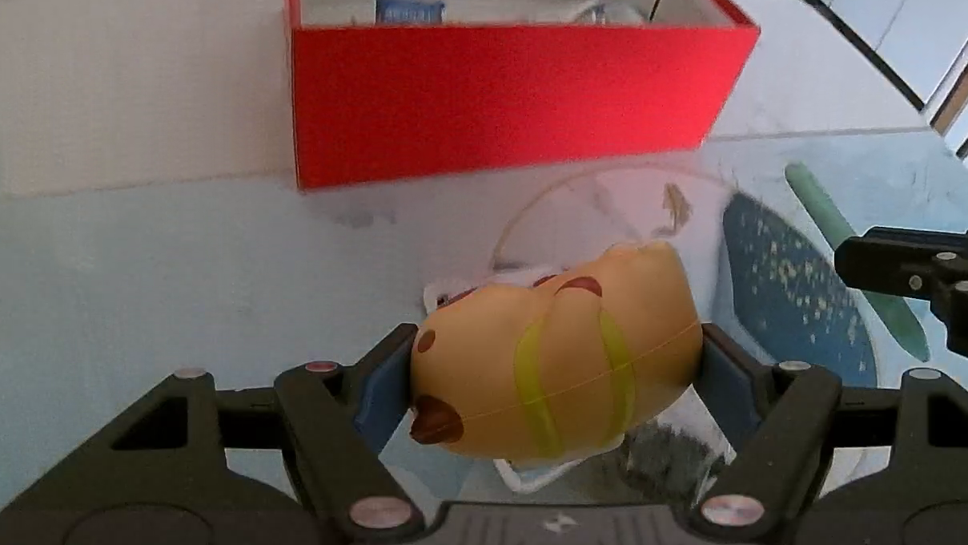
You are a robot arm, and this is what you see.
Between the orange toy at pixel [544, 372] and the red box at pixel [454, 97], the tinier object in reality is the orange toy.
Seen from the camera, the offset of the orange toy at pixel [544, 372] from the red box at pixel [454, 97] is 2 inches right, 3 inches down and 7 inches back.
